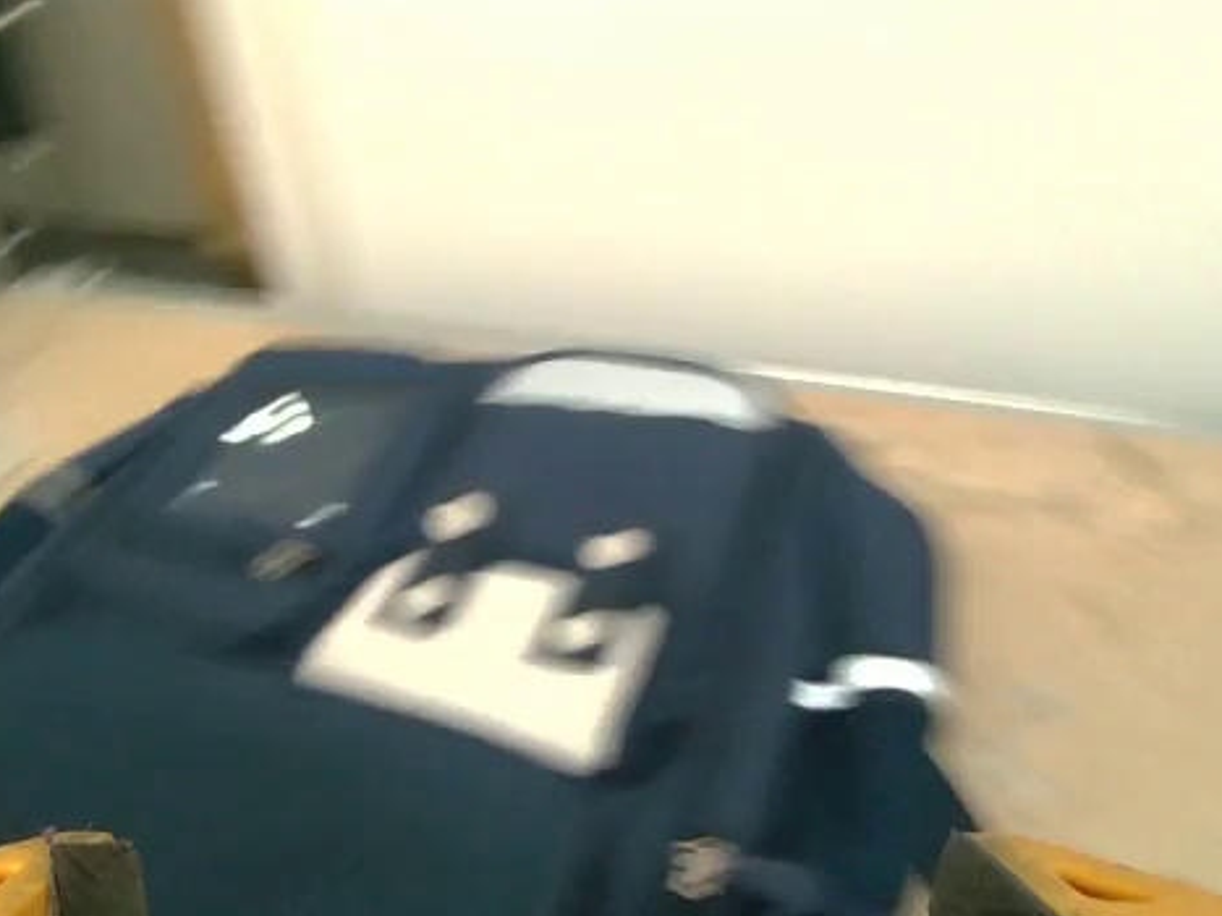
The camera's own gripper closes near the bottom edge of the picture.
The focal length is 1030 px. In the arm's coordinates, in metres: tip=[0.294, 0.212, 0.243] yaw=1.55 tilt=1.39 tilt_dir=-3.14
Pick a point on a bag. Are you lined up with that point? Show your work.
Bag: pixel (480, 755)
Spot straight below the gripper: below the image
Offset right in the image ≈ -0.033 m
Offset up in the image ≈ 0.142 m
Image right, in the arm's axes = (cos(yaw), sin(yaw)) = (cos(1.55), sin(1.55)) = (0.021, 1.000)
Image up, in the arm's axes = (-sin(yaw), cos(yaw)) = (-1.000, 0.021)
Move = offset right × image right + offset up × image up = -0.033 × (0.021, 1.000) + 0.142 × (-1.000, 0.021) = (-0.143, -0.030) m
New position = tip + move = (0.294, 0.212) + (-0.143, -0.030) = (0.151, 0.182) m
Distance to move = √((-0.143)² + (-0.030)²) = 0.146 m
Lined up (within 0.02 m)? 0.146 ≥ 0.02, so no
